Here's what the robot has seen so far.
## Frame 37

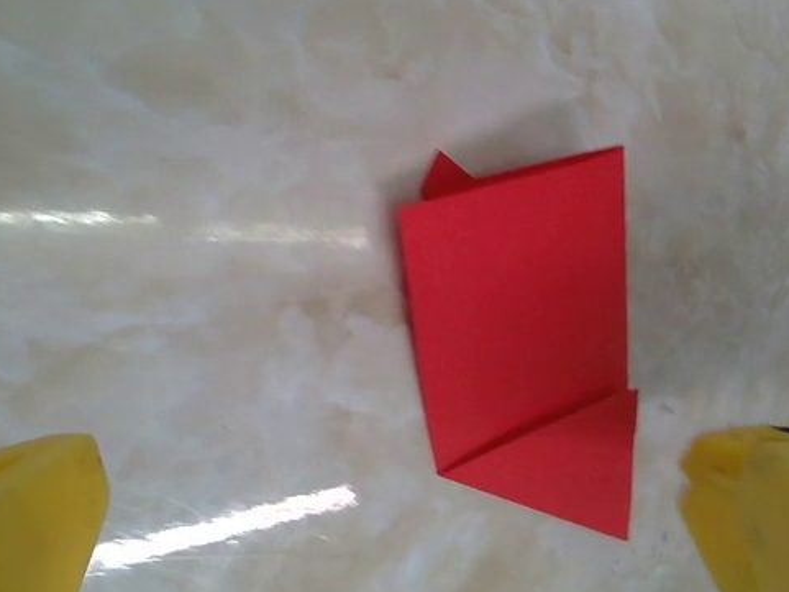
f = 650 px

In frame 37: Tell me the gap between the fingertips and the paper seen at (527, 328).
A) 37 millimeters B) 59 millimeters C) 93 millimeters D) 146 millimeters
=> D) 146 millimeters
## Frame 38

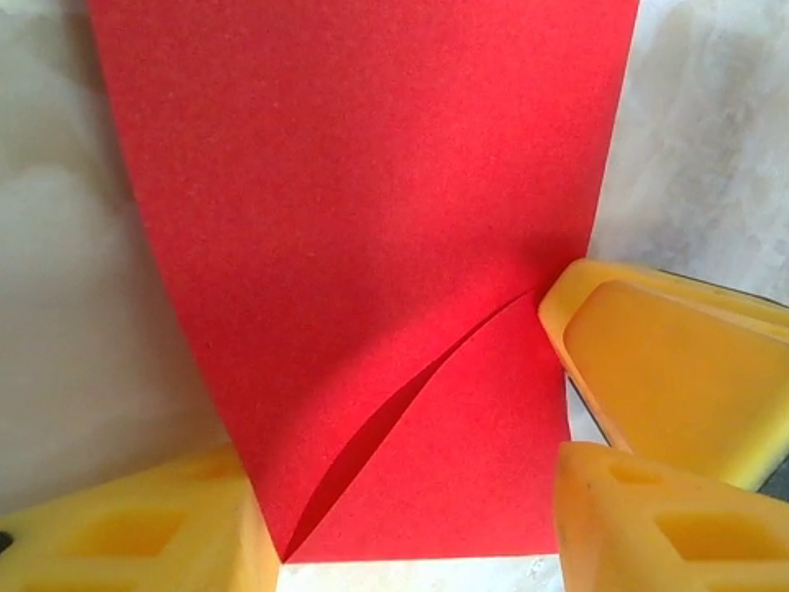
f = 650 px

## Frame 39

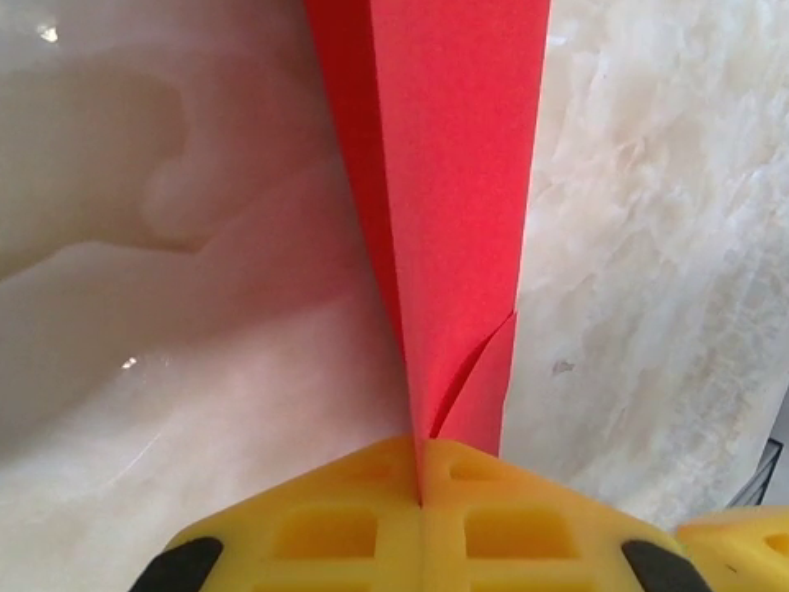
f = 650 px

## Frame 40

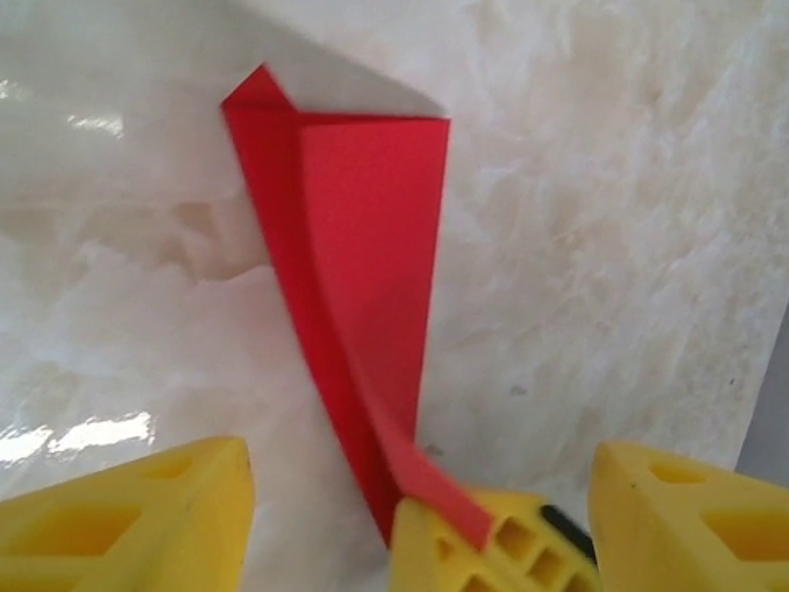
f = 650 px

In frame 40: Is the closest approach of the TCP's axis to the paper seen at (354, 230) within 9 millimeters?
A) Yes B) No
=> B) No
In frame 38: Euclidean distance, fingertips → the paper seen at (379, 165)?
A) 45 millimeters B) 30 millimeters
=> A) 45 millimeters
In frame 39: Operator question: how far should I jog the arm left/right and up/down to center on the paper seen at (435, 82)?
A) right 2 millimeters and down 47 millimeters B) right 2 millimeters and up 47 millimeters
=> B) right 2 millimeters and up 47 millimeters
